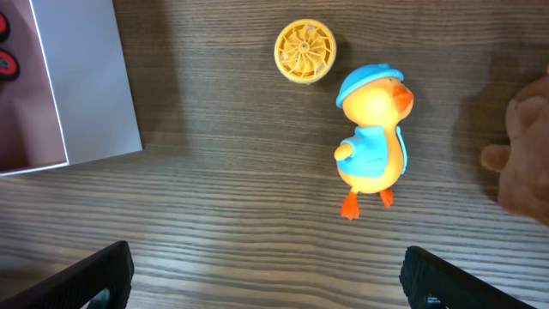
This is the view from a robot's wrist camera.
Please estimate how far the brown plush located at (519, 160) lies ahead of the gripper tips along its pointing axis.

11.6 cm

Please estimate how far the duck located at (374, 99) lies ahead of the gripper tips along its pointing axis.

13.2 cm

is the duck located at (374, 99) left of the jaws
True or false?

False

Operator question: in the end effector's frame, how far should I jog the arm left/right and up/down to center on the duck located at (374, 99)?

Right by 7.5 cm, up by 2.2 cm

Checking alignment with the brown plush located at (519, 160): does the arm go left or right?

Right

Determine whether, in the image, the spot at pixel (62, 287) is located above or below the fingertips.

Below

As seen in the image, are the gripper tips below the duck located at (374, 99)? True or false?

True

